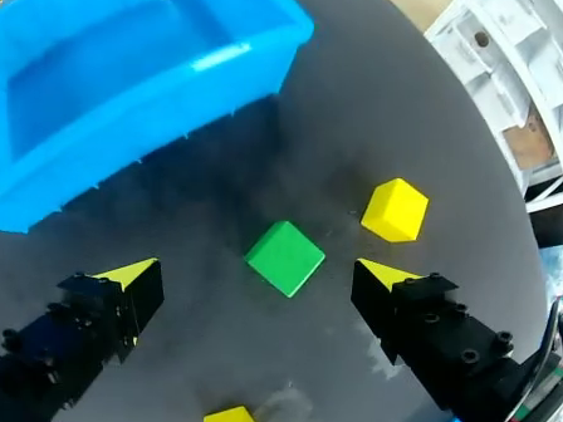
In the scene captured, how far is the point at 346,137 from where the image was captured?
0.179 meters

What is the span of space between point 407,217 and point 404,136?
75 millimetres

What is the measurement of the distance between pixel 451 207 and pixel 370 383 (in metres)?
0.153

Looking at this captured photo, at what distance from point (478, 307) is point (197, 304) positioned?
0.237m

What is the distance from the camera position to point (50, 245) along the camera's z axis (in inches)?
5.09

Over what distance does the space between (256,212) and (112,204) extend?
0.093 metres

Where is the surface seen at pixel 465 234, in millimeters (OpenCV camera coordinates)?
(159, 26, 191)

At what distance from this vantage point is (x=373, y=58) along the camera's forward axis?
195mm

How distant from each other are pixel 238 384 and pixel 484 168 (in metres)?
0.280

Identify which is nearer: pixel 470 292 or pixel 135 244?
pixel 135 244

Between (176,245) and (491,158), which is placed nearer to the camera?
(176,245)

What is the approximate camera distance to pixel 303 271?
0.136m

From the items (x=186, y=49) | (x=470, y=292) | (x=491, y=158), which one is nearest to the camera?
(x=186, y=49)

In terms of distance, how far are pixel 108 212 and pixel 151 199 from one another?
3.1 cm

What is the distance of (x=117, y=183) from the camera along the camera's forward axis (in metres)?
0.146

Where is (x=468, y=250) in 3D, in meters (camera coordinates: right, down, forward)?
(0.162, 0.041, 0.189)

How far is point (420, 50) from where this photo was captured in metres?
0.212

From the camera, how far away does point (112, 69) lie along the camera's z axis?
151 millimetres

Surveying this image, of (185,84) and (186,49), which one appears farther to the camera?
(186,49)

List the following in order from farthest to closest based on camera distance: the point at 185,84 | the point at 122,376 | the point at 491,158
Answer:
the point at 491,158, the point at 122,376, the point at 185,84

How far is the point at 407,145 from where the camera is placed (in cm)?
18.9

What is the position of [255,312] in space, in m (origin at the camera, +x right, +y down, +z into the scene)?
(-0.015, 0.062, 0.153)

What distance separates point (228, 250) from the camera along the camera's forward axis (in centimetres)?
15.5
